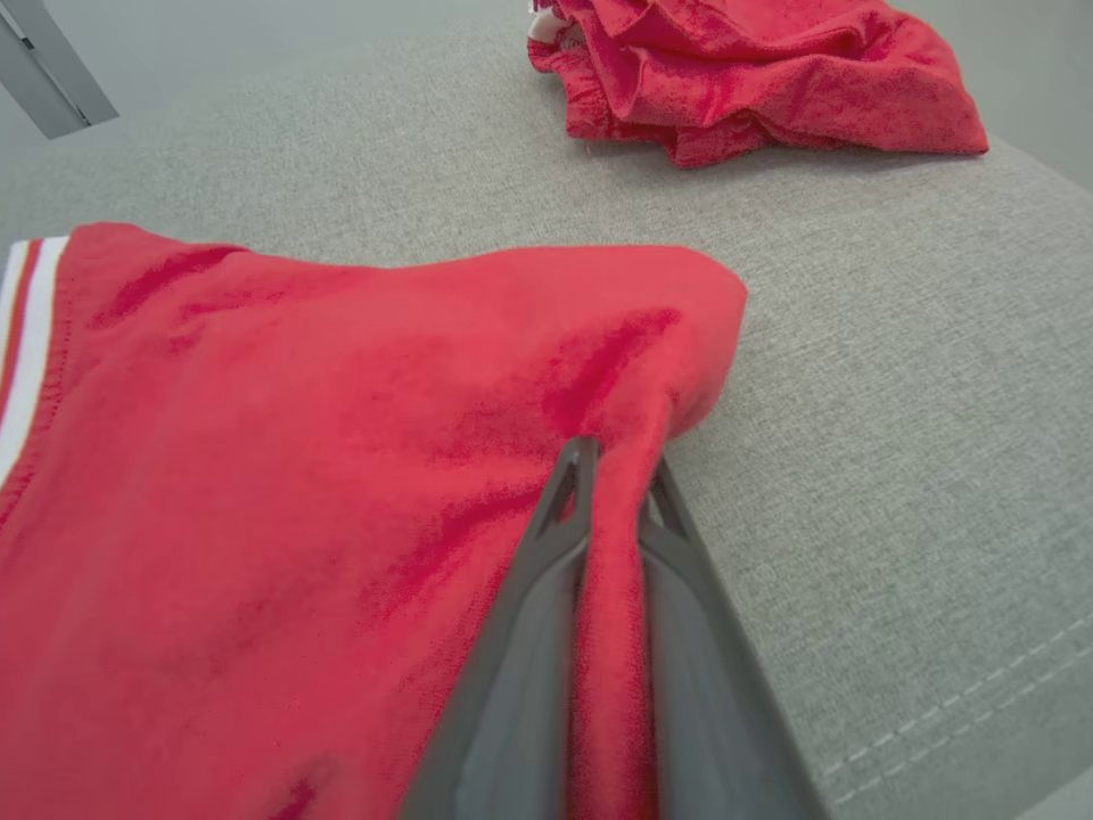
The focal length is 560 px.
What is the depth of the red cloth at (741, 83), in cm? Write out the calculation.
Actual span ≈ 14.5 cm
Endpoints: (564, 83), (961, 83)
Span in the image = 961 - 564 = 397 px
Distance = focal length × actual span / span in the image = 560 × 14.5 / 397 = 20.5 cm
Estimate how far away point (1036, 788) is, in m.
0.097
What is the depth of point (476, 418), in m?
0.115
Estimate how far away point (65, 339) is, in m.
0.146
